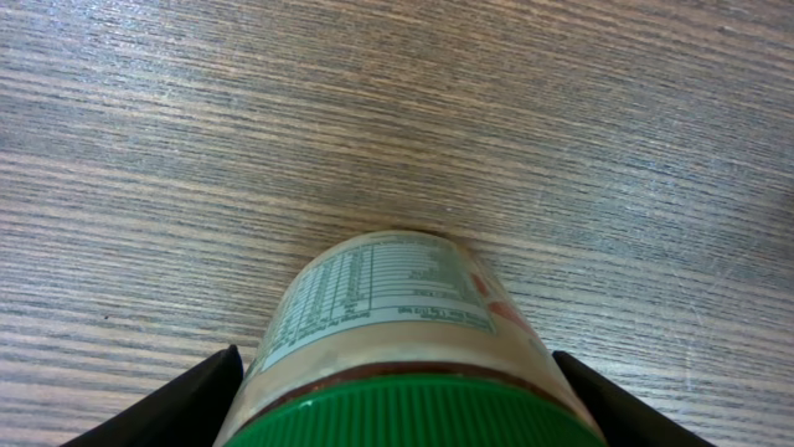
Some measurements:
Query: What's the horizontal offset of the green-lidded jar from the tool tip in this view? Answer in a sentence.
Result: Centering the tool tip on the green-lidded jar calls for a sideways translation of 2 mm to the right.
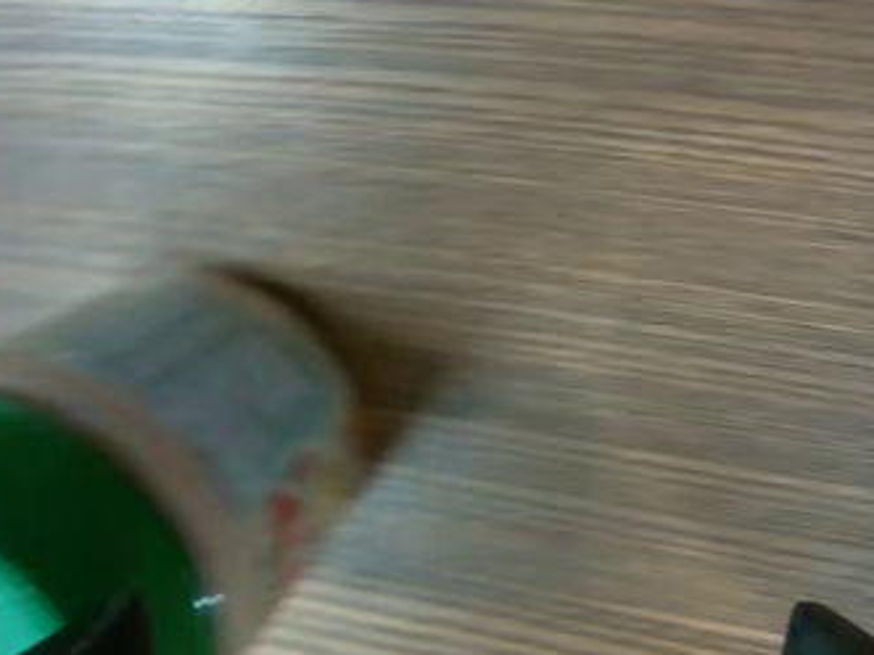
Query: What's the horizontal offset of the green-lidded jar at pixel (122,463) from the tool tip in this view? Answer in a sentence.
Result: Centering the tool tip on the green-lidded jar calls for a sideways translation of 44 mm to the left.
